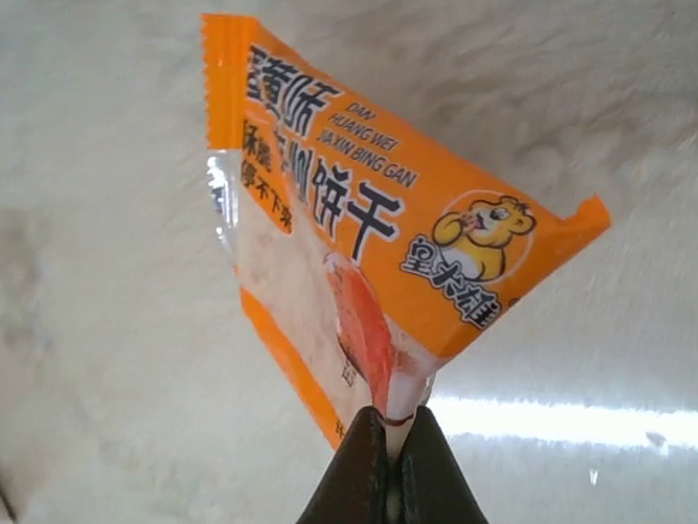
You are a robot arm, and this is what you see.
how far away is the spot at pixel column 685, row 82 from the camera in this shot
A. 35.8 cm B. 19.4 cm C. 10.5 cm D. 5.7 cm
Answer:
C. 10.5 cm
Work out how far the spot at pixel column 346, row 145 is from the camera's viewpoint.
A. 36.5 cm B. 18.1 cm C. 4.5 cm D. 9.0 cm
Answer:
D. 9.0 cm
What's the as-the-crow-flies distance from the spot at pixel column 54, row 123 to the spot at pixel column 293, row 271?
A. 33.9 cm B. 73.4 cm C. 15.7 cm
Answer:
C. 15.7 cm
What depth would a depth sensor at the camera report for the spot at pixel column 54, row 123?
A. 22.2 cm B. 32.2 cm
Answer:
A. 22.2 cm
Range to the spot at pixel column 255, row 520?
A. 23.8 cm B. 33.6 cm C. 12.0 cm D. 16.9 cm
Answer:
A. 23.8 cm
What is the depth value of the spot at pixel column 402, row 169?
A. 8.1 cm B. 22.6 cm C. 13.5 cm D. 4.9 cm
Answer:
A. 8.1 cm
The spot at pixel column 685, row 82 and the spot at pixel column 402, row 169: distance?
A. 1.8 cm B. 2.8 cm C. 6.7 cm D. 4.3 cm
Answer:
C. 6.7 cm
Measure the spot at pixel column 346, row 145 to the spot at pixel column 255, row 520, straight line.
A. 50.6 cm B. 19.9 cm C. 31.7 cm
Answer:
B. 19.9 cm
